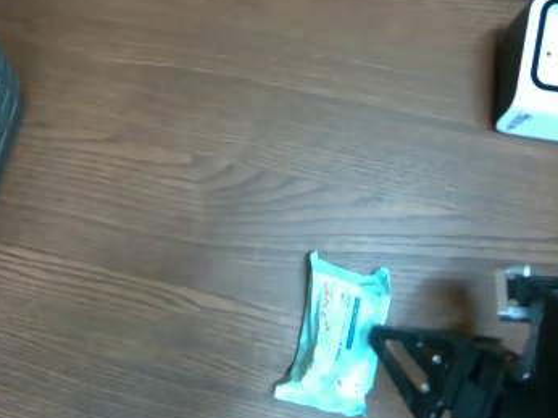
- Please state the horizontal and vertical adjustment that aligns the gripper's axis with the packet.
[1] right by 61 millimeters, up by 296 millimeters
[2] left by 61 millimeters, down by 296 millimeters
[3] left by 61 millimeters, up by 296 millimeters
[4] right by 61 millimeters, down by 296 millimeters
- 4
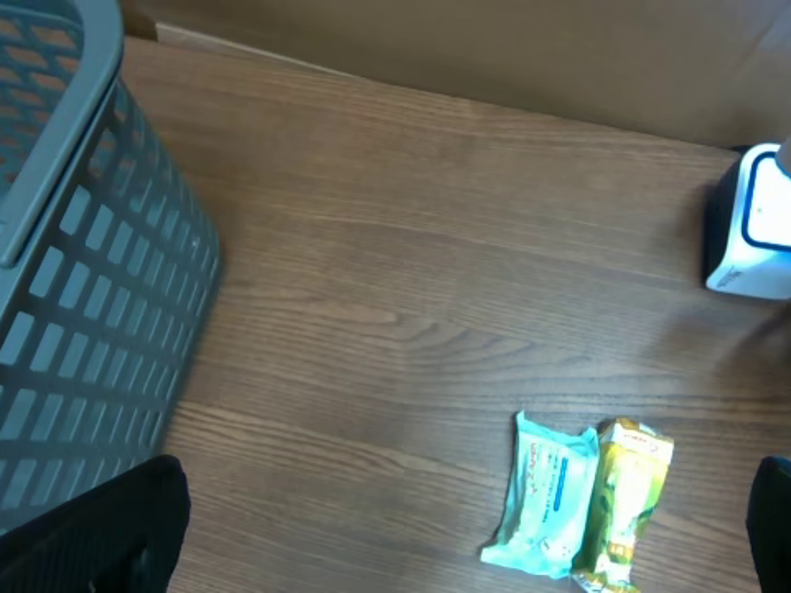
- Please state the horizontal and vertical adjustment that aligns the gripper's axis with the packet at (534,549).
[1] right by 61 millimeters, up by 298 millimeters
[2] left by 61 millimeters, up by 298 millimeters
[3] right by 61 millimeters, down by 298 millimeters
[4] left by 61 millimeters, down by 298 millimeters
- 3
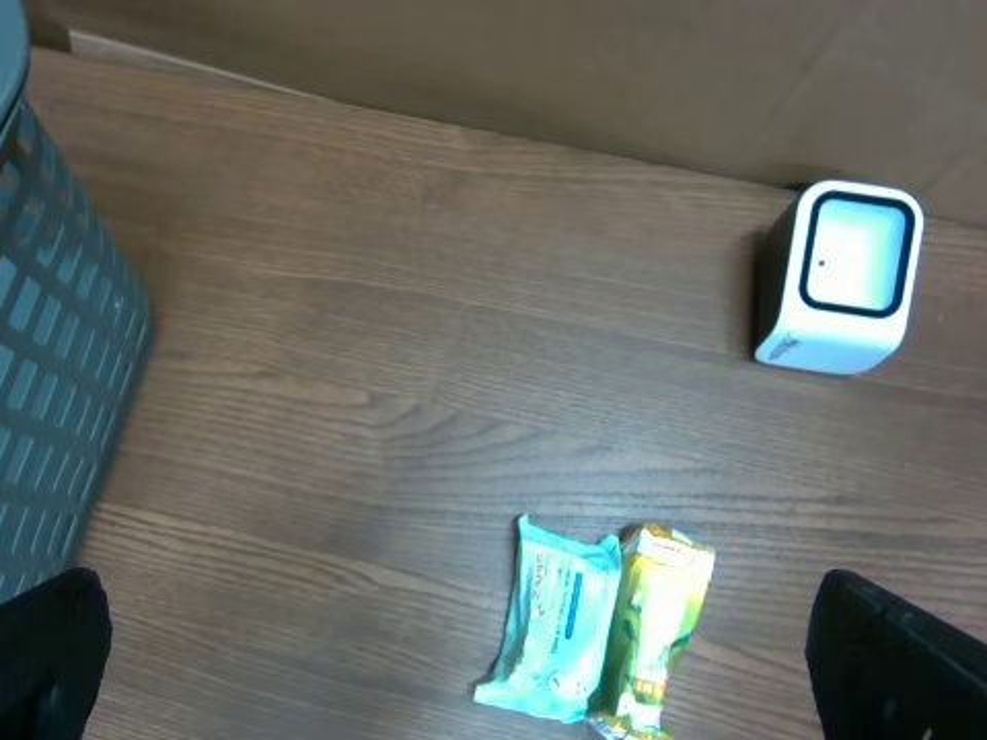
- Please state the horizontal and vertical adjustment that aligns the gripper's axis with the packet at (541,685).
[1] right by 62 millimeters, up by 299 millimeters
[2] left by 62 millimeters, up by 299 millimeters
[3] right by 62 millimeters, down by 299 millimeters
[4] left by 62 millimeters, down by 299 millimeters
- 3
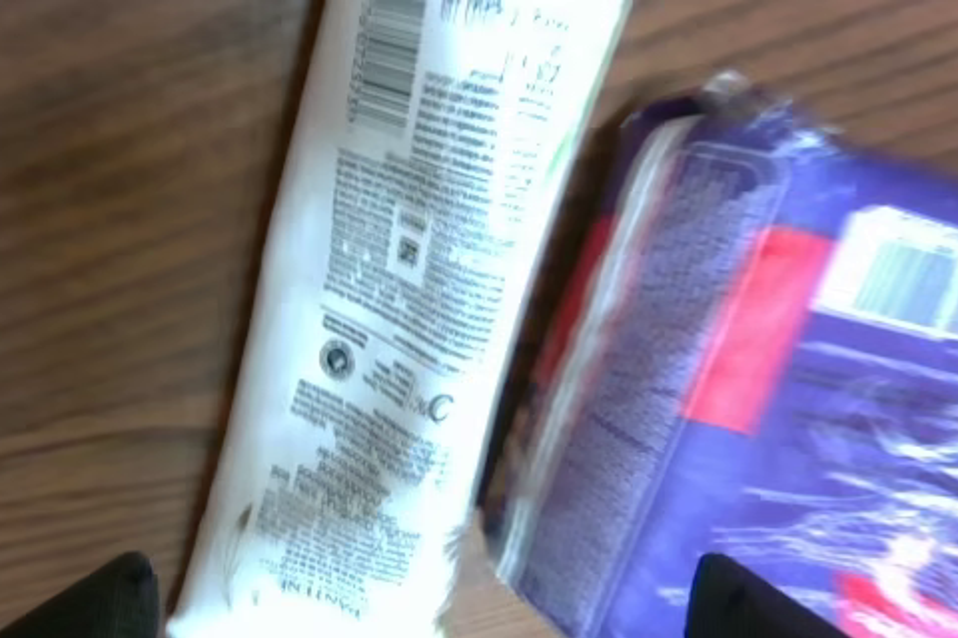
- Please state the horizontal and vertical adjustment that aligns the gripper's axis with the packet at (452,82).
[1] right by 7 millimeters, down by 67 millimeters
[2] right by 7 millimeters, up by 67 millimeters
- 2
